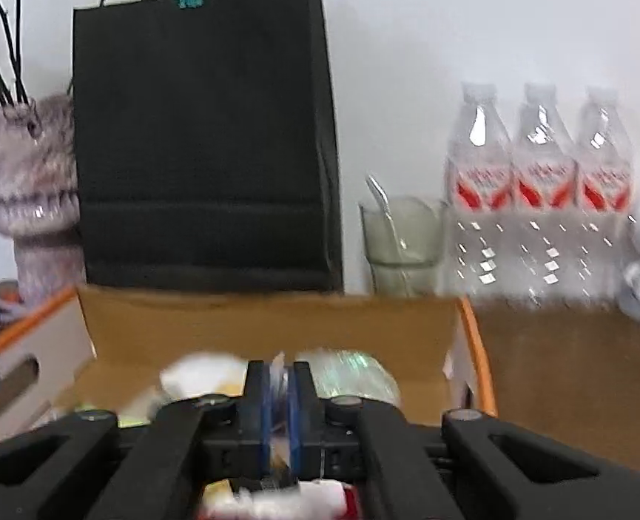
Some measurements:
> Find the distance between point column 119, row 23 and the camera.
467mm
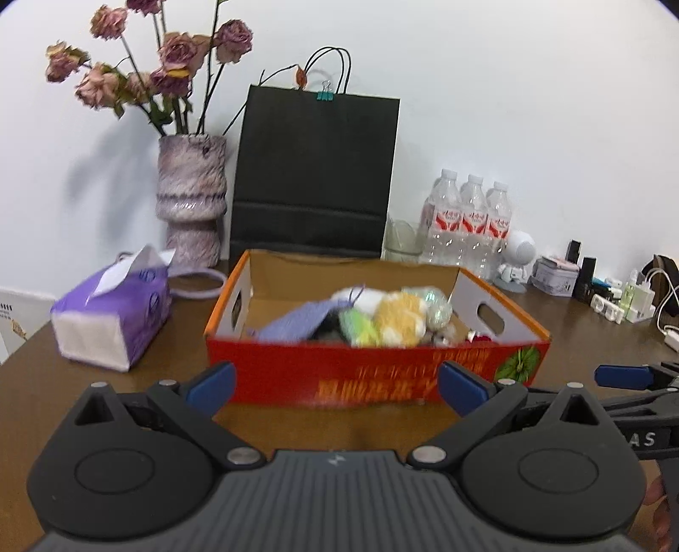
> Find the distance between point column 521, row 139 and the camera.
578mm
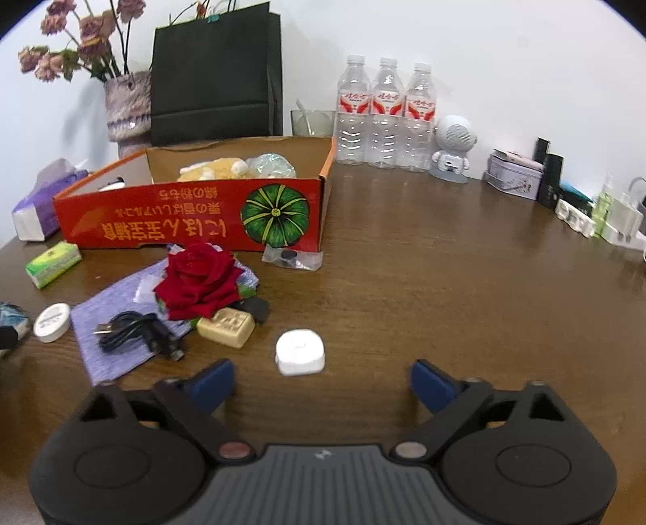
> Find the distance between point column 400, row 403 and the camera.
149mm
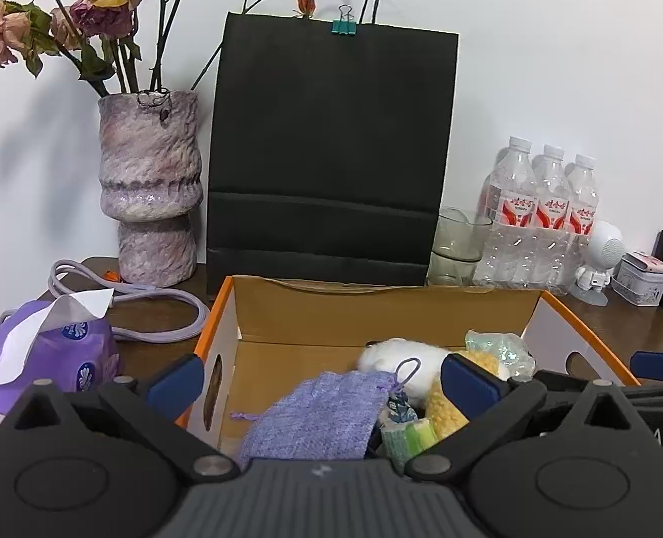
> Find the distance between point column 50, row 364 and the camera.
190mm
